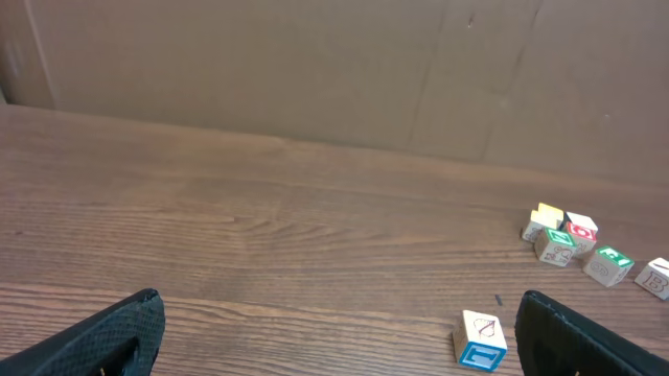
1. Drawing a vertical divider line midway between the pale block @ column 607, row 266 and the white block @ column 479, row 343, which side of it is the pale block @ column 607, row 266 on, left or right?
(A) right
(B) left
A
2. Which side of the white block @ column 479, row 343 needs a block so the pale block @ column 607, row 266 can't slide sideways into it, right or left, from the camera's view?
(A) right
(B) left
A
